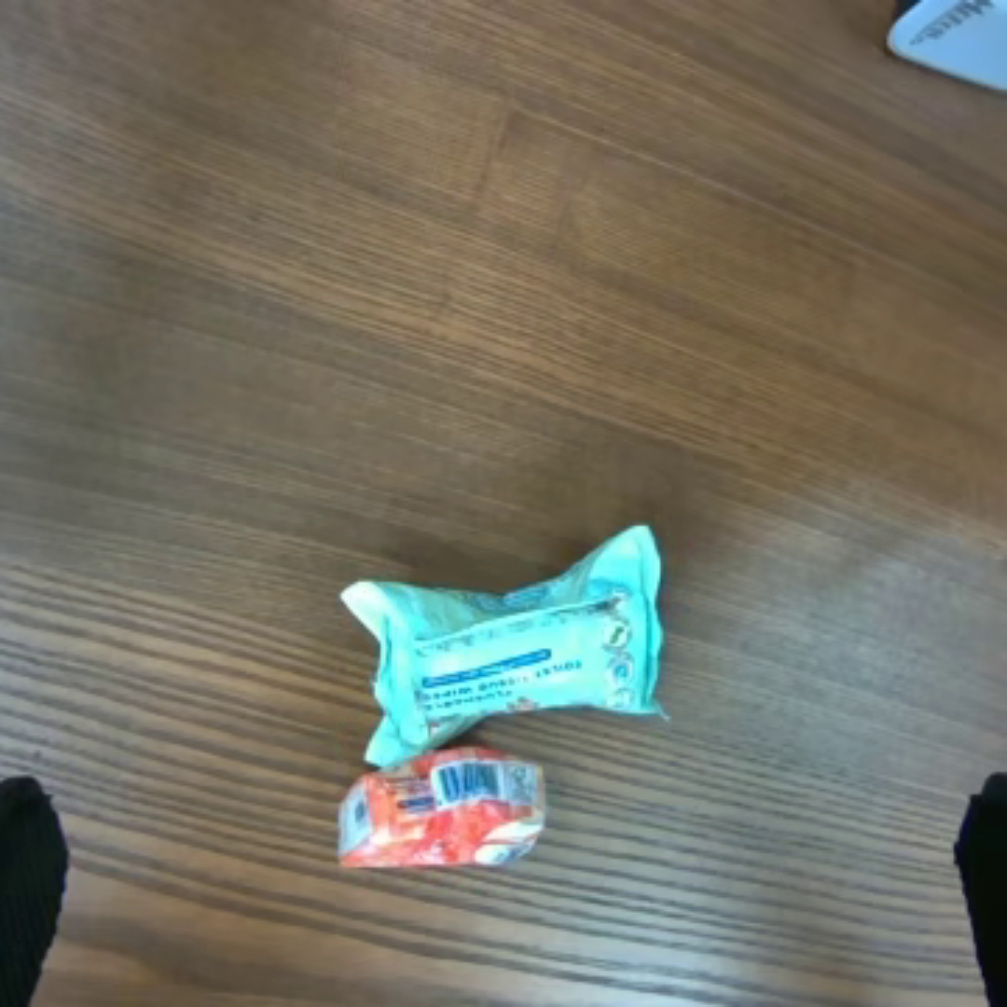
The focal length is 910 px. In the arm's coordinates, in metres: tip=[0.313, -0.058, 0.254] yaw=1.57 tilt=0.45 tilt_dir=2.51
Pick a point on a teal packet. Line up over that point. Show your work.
Teal packet: pixel (516, 644)
Spot straight below the gripper: (327, 527)
Error right in the image ~ 0.065 m
Error up in the image ~ -0.039 m
Image right, in the arm's axes = (cos(yaw), sin(yaw)) = (cos(1.57), sin(1.57)) = (0.001, 1.000)
Image up, in the arm's axes = (-sin(yaw), cos(yaw)) = (-1.000, 0.001)
Move = error right * image right + error up * image up = 0.065 * (0.001, 1.000) + (-0.039) * (-1.000, 0.001) = (0.039, 0.065) m
Goal = tip + move = (0.313, -0.058) + (0.039, 0.065) = (0.352, 0.007) m
Distance to move = sqrt(0.039**2 + 0.065**2) = 0.076 m
Lined up already (within 0.02 m)? 0.076 >= 0.02, so no
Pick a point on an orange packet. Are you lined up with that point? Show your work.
Orange packet: pixel (446, 812)
Spot straight below the gripper: (327, 527)
Error right in the image ~ 0.038 m
Error up in the image ~ -0.099 m
Image right, in the arm's axes = (cos(yaw), sin(yaw)) = (cos(1.57), sin(1.57)) = (0.001, 1.000)
Image up, in the arm's axes = (-sin(yaw), cos(yaw)) = (-1.000, 0.001)
Move = error right * image right + error up * image up = 0.038 * (0.001, 1.000) + (-0.099) * (-1.000, 0.001) = (0.099, 0.038) m
Goal = tip + move = (0.313, -0.058) + (0.099, 0.038) = (0.412, -0.020) m
Distance to move = sqrt(0.099**2 + 0.038**2) = 0.106 m
Lined up (within 0.02 m)? 0.106 >= 0.02, so no
